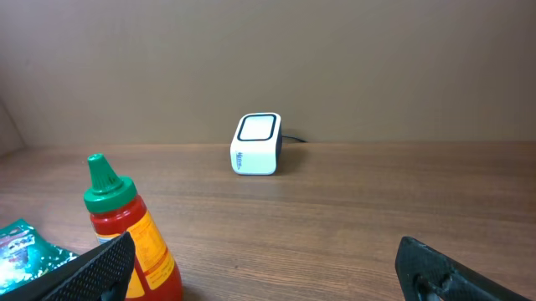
Taken left-right from the claw, the green packet is located 0.310 metres left.
The distance from the fingertips to the white cube scanner is 0.424 metres.
Looking through the camera, the green packet is about 0.354 metres away.
The photo places the bottle at a depth of 0.219 metres.
